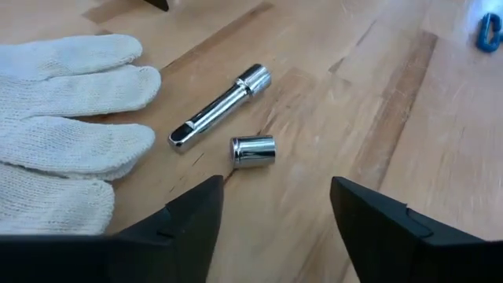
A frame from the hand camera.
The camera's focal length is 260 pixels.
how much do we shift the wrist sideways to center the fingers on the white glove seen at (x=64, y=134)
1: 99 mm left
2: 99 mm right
1

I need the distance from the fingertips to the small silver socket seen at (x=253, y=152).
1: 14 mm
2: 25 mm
2

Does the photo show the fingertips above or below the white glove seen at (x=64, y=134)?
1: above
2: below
2

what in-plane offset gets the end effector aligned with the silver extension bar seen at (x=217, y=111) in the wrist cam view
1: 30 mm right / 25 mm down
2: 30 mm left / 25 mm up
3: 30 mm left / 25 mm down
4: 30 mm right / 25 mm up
2

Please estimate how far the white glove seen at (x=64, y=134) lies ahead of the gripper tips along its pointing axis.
15 mm.

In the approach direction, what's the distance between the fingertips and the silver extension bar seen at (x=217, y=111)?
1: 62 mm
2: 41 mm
2

